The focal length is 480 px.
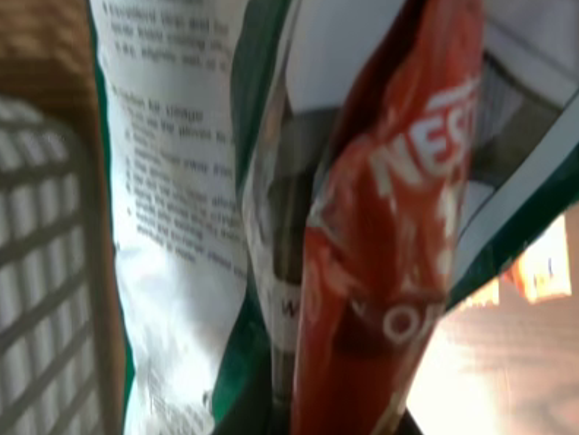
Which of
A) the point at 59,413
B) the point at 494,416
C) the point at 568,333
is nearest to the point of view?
the point at 59,413

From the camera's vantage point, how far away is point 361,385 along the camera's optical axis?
2.64 inches

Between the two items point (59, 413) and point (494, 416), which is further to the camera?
point (494, 416)

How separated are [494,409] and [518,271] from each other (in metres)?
0.132

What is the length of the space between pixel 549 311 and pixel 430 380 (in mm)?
92

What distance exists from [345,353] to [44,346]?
261 mm

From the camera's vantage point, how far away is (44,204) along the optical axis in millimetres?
280

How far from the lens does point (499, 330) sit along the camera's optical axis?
1.033 ft

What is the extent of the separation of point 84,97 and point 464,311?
0.288 meters

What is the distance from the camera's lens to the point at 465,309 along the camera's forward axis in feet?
1.031

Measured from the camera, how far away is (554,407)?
322 millimetres

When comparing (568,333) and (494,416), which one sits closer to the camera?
(568,333)

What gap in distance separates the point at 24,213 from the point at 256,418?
241 mm

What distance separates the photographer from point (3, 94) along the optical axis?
0.320 m

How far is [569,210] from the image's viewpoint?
0.291m

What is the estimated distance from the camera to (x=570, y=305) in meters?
0.305

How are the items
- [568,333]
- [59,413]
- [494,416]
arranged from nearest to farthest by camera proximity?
[59,413]
[568,333]
[494,416]

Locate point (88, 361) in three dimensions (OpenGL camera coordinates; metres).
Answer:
(-0.133, -0.095, -0.320)

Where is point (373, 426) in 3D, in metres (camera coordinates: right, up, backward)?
(0.011, -0.028, -0.063)

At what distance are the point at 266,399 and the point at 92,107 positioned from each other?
290 mm

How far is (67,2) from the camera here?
0.301 metres

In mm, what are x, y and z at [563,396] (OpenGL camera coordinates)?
(189, -123, -320)
